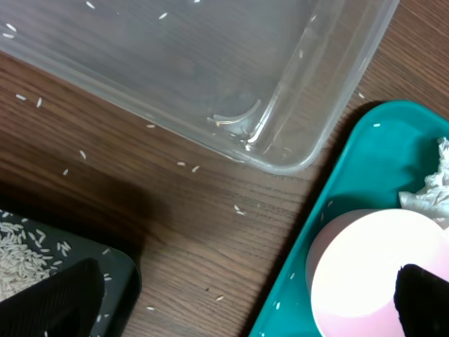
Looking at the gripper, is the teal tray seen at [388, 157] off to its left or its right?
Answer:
right
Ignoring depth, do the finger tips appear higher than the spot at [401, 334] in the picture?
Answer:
yes
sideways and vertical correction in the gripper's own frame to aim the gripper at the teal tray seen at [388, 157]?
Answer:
right by 120 millimetres, down by 37 millimetres
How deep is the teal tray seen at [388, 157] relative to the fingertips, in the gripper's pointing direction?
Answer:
approximately 171 millimetres
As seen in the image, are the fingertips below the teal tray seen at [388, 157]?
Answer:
yes
